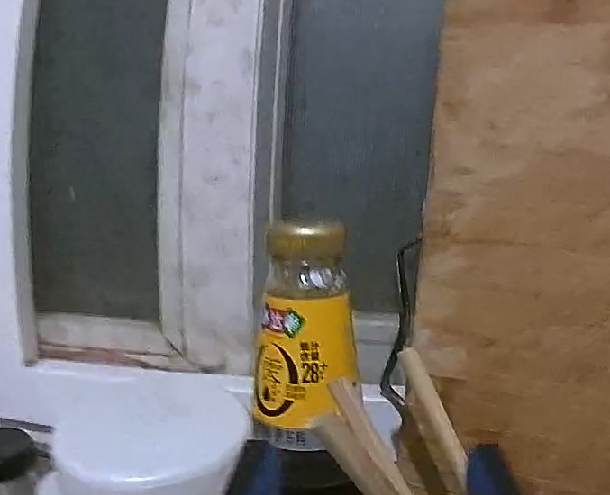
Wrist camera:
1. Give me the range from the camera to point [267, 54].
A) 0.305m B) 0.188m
A
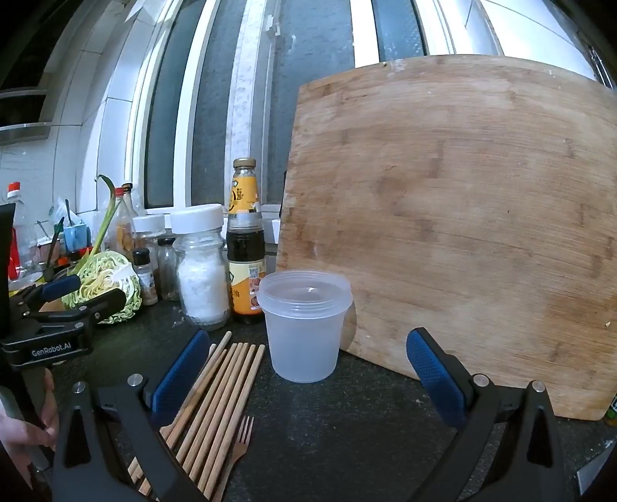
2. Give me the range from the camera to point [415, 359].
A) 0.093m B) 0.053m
A
